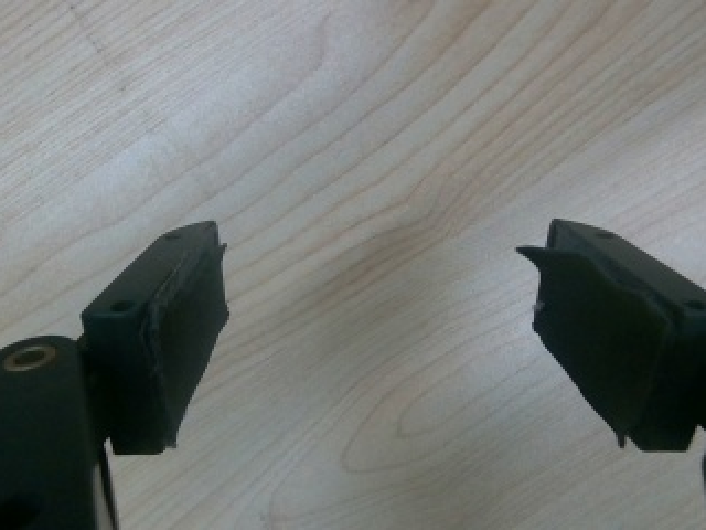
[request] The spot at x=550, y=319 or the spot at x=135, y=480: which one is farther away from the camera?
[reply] spot at x=135, y=480
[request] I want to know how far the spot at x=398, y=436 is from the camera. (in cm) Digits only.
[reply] 15.9
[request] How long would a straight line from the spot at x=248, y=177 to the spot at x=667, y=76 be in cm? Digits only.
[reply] 14.3
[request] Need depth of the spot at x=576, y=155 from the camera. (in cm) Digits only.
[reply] 15.8
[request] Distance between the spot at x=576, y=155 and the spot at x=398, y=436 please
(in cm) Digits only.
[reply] 11.0
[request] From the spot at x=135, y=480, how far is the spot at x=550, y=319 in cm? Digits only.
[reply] 14.4
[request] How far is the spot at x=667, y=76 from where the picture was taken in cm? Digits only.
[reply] 15.8
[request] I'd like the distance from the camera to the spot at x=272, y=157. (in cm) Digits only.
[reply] 16.1
